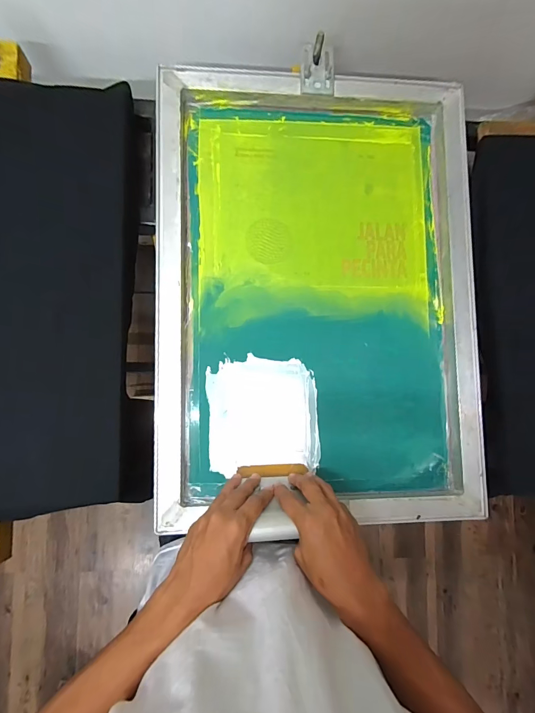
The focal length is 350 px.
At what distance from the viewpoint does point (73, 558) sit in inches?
47.52

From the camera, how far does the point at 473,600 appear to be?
4.309 feet

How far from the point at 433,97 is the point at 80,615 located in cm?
172.3

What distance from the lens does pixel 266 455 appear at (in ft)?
1.62

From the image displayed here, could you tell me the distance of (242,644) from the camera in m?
0.25

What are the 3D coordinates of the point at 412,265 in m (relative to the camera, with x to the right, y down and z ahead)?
(0.227, -0.138, 0.562)

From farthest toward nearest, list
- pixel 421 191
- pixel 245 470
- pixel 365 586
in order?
pixel 421 191 > pixel 245 470 > pixel 365 586

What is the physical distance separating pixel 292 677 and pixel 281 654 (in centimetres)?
2.1

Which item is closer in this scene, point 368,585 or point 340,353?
point 368,585

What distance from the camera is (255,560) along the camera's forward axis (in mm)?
371

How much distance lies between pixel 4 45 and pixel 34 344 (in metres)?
0.48

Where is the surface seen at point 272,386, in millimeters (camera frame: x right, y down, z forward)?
(7, 47, 515)

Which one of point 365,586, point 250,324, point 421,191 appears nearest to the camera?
point 365,586

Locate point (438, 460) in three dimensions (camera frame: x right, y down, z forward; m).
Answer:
(0.258, 0.160, 0.513)

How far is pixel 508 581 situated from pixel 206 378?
5.298ft

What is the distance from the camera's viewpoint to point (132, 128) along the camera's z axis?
0.59 metres

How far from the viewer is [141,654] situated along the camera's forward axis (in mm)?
291

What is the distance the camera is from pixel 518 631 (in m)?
1.31

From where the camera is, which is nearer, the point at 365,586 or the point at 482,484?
the point at 365,586

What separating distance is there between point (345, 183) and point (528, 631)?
183.9cm

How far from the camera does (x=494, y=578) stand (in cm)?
133.1

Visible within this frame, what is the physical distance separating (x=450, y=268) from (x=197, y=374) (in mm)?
416
